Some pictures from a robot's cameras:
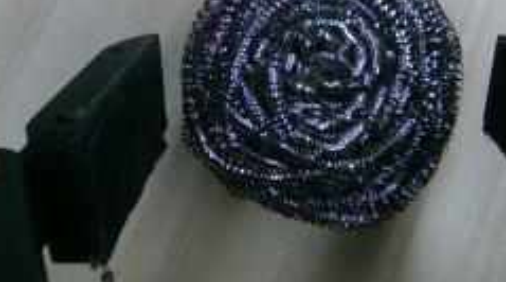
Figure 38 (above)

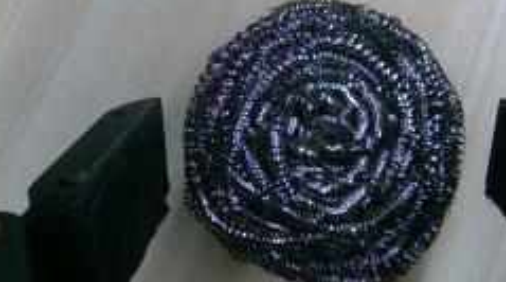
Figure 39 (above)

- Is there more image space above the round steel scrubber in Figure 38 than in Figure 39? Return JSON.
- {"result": "no"}
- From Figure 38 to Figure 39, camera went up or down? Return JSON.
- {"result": "up"}
